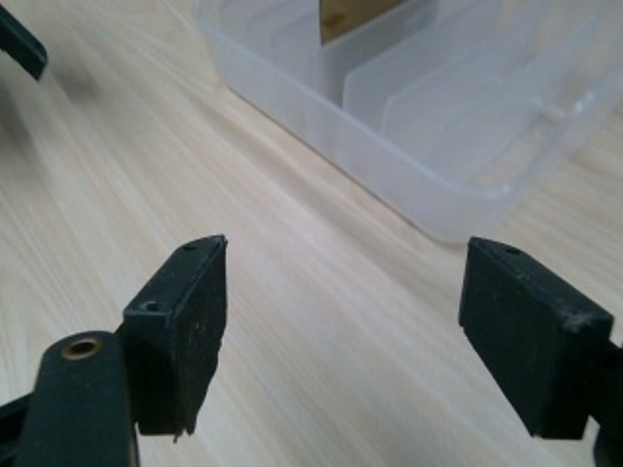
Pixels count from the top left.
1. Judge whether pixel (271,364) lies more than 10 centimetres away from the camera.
yes
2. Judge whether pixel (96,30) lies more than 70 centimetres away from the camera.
no
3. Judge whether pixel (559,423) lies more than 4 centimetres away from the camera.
yes
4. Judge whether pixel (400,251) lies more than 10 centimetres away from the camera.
yes
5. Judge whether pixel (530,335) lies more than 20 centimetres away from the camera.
no
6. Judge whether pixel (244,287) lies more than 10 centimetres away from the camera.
yes
